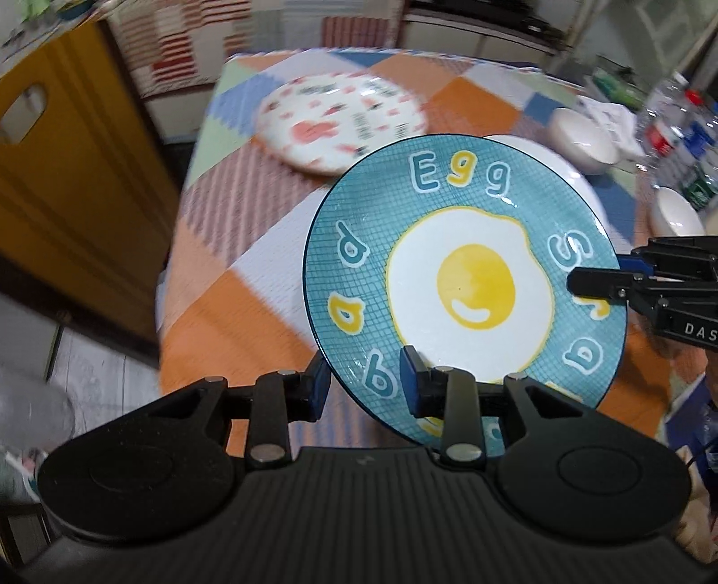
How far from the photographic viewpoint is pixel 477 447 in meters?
0.061

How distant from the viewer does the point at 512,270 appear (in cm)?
19.2

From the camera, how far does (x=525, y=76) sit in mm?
533

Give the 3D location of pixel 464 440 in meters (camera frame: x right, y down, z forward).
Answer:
(0.022, 0.035, 0.064)

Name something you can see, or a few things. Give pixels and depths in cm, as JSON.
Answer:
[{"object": "egg plate", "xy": [467, 288], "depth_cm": 18.8}, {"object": "tabletop", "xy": [234, 234], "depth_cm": 30.4}]

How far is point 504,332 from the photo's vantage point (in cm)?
17.9

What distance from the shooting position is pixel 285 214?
12.57 inches

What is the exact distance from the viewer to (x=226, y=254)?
0.292 meters

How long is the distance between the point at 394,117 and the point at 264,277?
0.257 metres

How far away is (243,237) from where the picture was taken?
303 millimetres

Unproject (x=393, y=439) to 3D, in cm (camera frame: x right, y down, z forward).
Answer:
(2.4, 12.3, 23.4)

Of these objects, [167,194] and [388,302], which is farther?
[167,194]

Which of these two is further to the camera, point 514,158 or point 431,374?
point 514,158

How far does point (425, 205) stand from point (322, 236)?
0.068 m

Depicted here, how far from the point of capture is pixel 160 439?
56mm

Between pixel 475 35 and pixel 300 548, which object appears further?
pixel 475 35

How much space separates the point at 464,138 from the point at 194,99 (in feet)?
4.636

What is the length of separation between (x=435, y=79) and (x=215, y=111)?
34.6cm
